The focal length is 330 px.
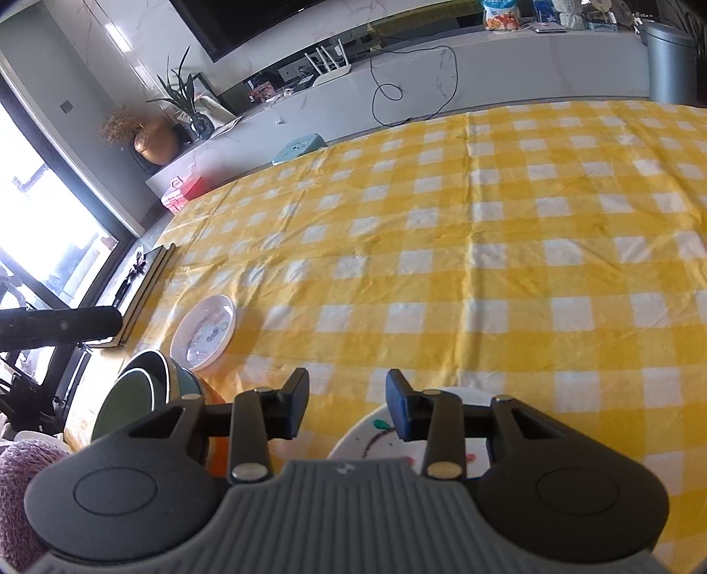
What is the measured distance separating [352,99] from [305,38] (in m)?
0.477

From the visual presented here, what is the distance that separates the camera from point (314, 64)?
4.497 feet

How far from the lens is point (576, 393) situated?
0.158m

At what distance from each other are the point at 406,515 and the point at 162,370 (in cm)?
19.0

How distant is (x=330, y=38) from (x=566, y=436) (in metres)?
1.796

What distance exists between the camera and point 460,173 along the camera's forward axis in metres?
0.323

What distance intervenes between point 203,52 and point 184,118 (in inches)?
18.42

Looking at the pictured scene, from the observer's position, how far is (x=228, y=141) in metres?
1.653

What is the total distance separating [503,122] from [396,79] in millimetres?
1105

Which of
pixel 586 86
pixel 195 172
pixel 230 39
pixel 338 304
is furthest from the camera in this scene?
pixel 195 172

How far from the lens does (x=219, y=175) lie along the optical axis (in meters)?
1.863

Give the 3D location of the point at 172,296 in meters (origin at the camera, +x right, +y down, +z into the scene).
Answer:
(-0.259, -0.003, 0.442)

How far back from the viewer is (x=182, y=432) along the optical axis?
66mm

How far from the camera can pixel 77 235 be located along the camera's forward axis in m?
2.022

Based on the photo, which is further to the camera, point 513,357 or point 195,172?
point 195,172

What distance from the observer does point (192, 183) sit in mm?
1798

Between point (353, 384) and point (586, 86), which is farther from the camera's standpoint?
point (586, 86)

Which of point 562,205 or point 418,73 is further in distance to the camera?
point 418,73

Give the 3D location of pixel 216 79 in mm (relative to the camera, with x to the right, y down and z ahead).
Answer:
(-791, -1314, 1559)

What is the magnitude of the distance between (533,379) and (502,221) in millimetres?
144

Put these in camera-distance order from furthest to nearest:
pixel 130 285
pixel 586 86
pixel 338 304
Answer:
pixel 586 86 > pixel 130 285 > pixel 338 304

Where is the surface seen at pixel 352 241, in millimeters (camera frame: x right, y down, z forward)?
(5, -56, 328)

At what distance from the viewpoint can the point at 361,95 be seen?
4.241ft
